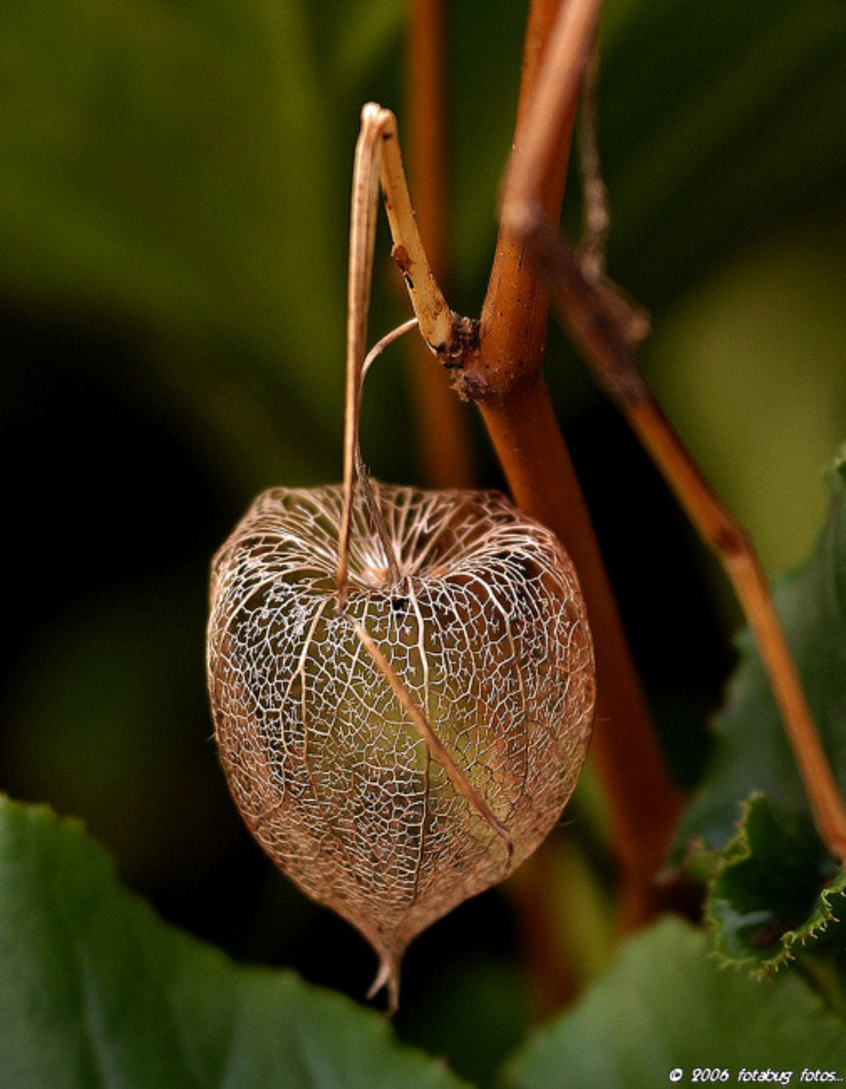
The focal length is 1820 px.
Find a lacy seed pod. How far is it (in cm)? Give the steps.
Location: (399, 697)
Edges: (374, 481), (394, 1004)
Size in the image = √((394 - 374)² + (1004 - 481)²) = 523 px
Real size ≈ 5.1 cm
Distance = focal length × real size / size in the image = 1820 × 5.1 / 523 = 17.7 cm
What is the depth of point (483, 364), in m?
0.166
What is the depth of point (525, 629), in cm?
17.3
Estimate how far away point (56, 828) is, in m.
0.211
